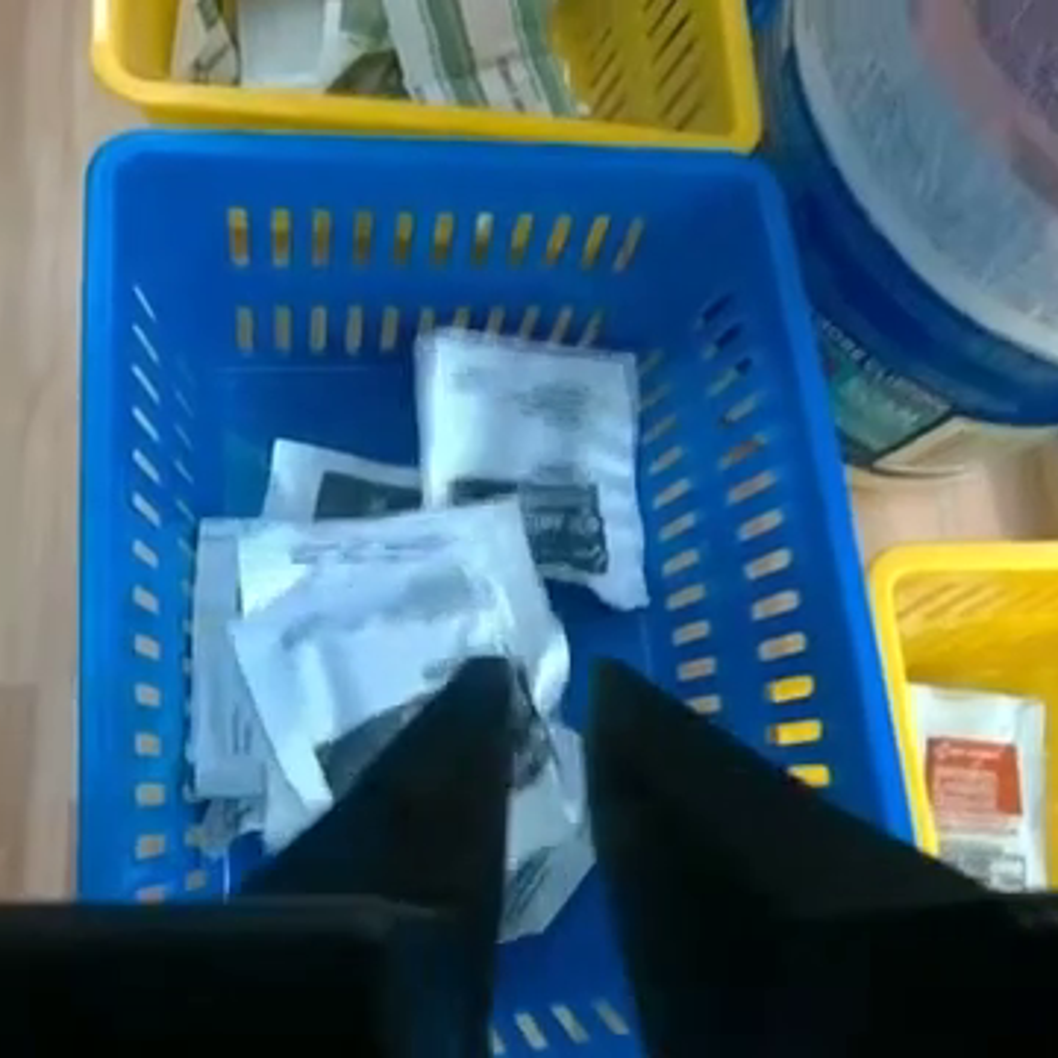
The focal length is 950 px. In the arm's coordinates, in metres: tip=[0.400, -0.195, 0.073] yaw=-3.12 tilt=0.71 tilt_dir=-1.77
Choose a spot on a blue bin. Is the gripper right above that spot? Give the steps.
Blue bin: pixel (157, 442)
Where the gripper would land: (441, 755)
Offset right in the image ~ -0.053 m
Offset up in the image ~ 0.044 m
Image right, in the arm's axes = (cos(yaw), sin(yaw)) = (cos(-3.12), sin(-3.12)) = (-1.000, -0.022)
Image up, in the arm's axes = (-sin(yaw), cos(yaw)) = (0.022, -1.000)
Move = offset right * image right + offset up * image up = -0.053 * (-1.000, -0.022) + 0.044 * (0.022, -1.000) = (0.054, -0.043) m
Goal = tip + move = (0.400, -0.195) + (0.054, -0.043) = (0.454, -0.238) m
Length of the move = sqrt(0.054**2 + (-0.043)**2) = 0.069 m
Lined up (within 0.02 m)? 0.069 >= 0.02, so no
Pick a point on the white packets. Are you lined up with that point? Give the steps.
White packets: pixel (386, 601)
Where the gripper would land: (441, 755)
Offset right in the image ~ -0.016 m
Offset up in the image ~ 0.021 m
Image right, in the arm's axes = (cos(yaw), sin(yaw)) = (cos(-3.12), sin(-3.12)) = (-1.000, -0.022)
Image up, in the arm's axes = (-sin(yaw), cos(yaw)) = (0.022, -1.000)
Move = offset right * image right + offset up * image up = -0.016 * (-1.000, -0.022) + 0.021 * (0.022, -1.000) = (0.016, -0.021) m
Goal = tip + move = (0.400, -0.195) + (0.016, -0.021) = (0.416, -0.216) m
Length of the move = sqrt(0.016**2 + (-0.021)**2) = 0.026 m
Lined up (within 0.02 m)? 0.026 >= 0.02, so no
